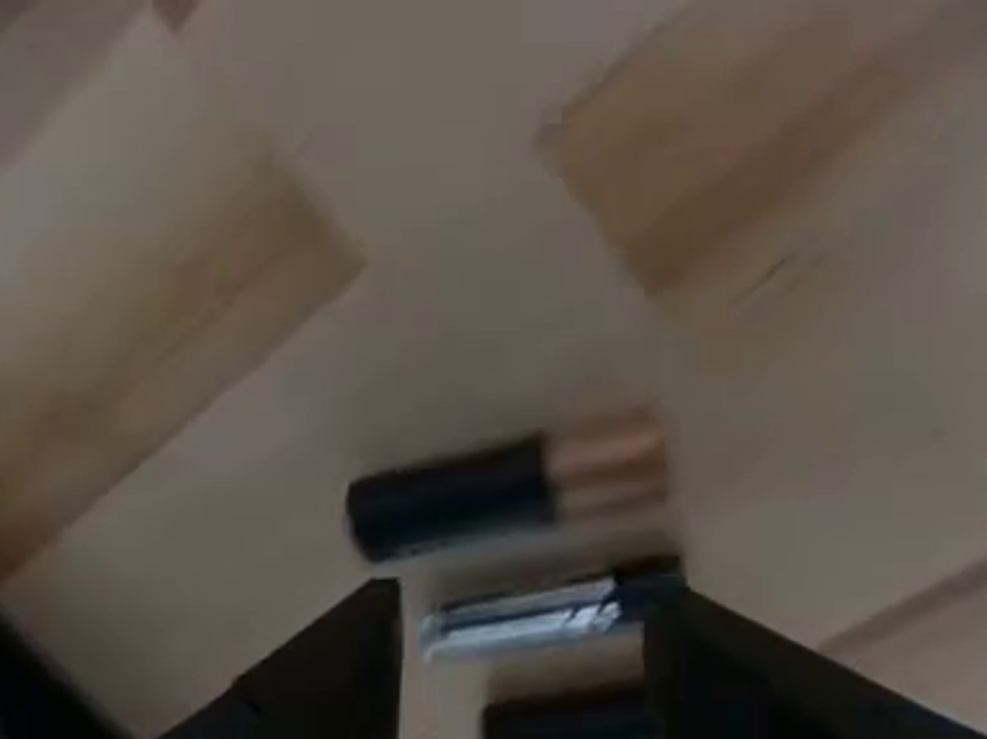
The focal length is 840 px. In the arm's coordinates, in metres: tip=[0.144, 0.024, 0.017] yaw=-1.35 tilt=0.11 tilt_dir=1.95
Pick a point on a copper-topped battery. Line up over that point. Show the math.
Copper-topped battery: pixel (568, 475)
Going straight down, the gripper lands at: (525, 529)
Error right in the image: about 0.006 m
Error up in the image: about 0.013 m
Image right, in the arm's axes = (cos(yaw), sin(yaw)) = (cos(-1.35), sin(-1.35)) = (0.219, -0.976)
Image up, in the arm's axes = (-sin(yaw), cos(yaw)) = (0.976, 0.219)
Move = error right * image right + error up * image up = 0.006 * (0.219, -0.976) + 0.013 * (0.976, 0.219) = (0.014, -0.003) m
Goal = tip + move = (0.144, 0.024) + (0.014, -0.003) = (0.158, 0.021) m
Distance to move = sqrt(0.014^2 + (-0.003)^2) = 0.014 m
Lined up before moving (within 0.02 m)? 0.014 < 0.02, so yes
